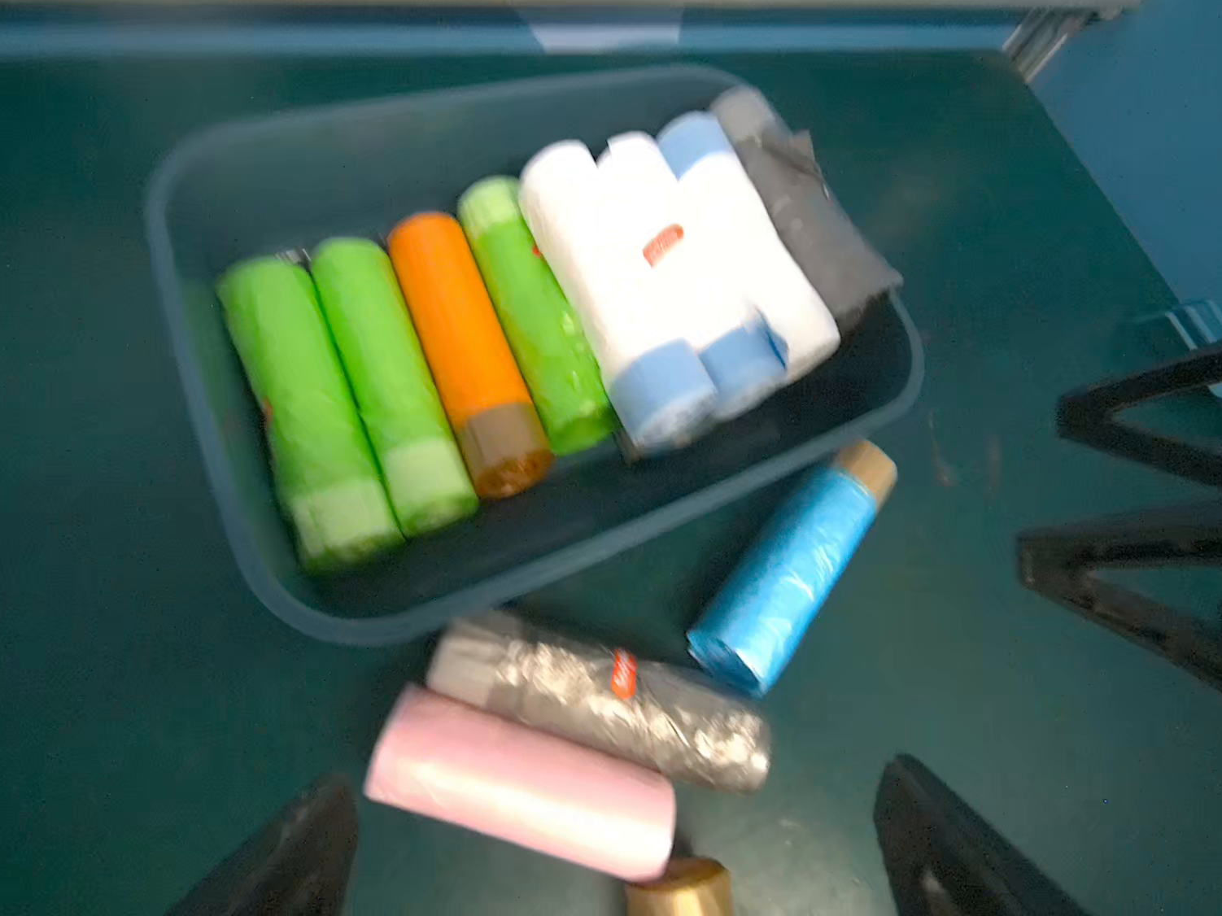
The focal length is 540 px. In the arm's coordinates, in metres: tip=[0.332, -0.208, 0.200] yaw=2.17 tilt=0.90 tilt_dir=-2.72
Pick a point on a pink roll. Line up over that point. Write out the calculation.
Pink roll: at (523, 785)
Where the gripper would land: (529, 745)
Offset right in the image ≈ -0.002 m
Offset up in the image ≈ -0.013 m
Image right, in the arm's axes = (cos(yaw), sin(yaw)) = (cos(2.17), sin(2.17)) = (-0.564, 0.826)
Image up, in the arm's axes = (-sin(yaw), cos(yaw)) = (-0.826, -0.564)
Move = offset right * image right + offset up * image up = -0.002 * (-0.564, 0.826) + (-0.013) * (-0.826, -0.564) = (0.012, 0.006) m
Target = tip + move = (0.332, -0.208) + (0.012, 0.006) = (0.344, -0.202) m
Distance to move = sqrt(0.012^2 + 0.006^2) = 0.013 m
Already lined up (within 0.02 m)? 0.013 < 0.02, so yes
